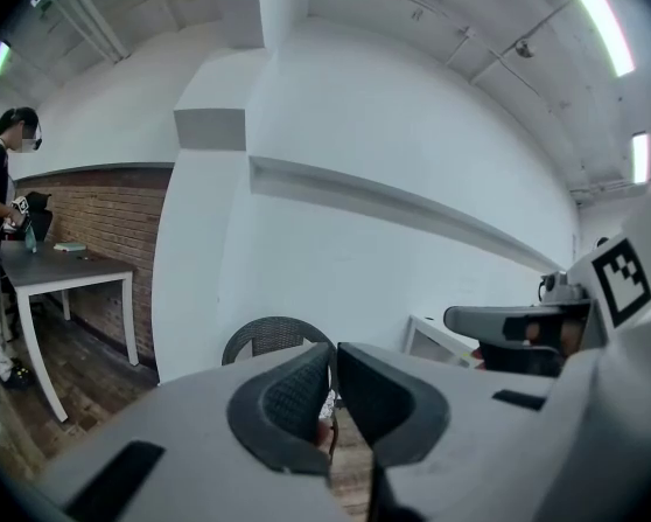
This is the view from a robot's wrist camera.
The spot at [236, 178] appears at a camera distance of 74.4 centimetres.
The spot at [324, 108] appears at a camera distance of 79.2 centimetres.
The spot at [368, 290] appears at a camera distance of 103.6 centimetres.
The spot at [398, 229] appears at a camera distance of 105.0 centimetres.
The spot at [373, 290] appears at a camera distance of 104.1 centimetres.
